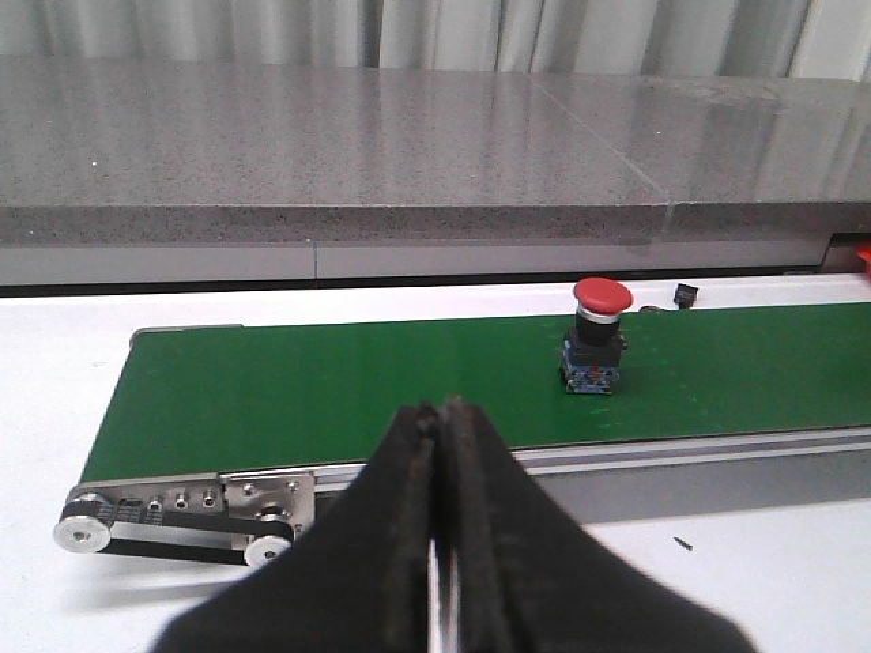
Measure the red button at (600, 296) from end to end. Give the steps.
Real span ≈ 3.6 cm
Edge pixels: (576, 296), (632, 296)
Apparent span = 632 − 576 = 56 px
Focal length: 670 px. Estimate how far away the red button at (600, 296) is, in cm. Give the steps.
Depth = focal length × real span / apparent span = 670 × 3.6 / 56 = 43.1 cm
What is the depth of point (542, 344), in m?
0.507
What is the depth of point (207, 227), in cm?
64.2
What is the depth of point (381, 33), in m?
1.172
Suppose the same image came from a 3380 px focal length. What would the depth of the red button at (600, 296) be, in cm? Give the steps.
Depth = focal length × real span / apparent span = 3380 × 3.6 / 56 = 217.3 cm
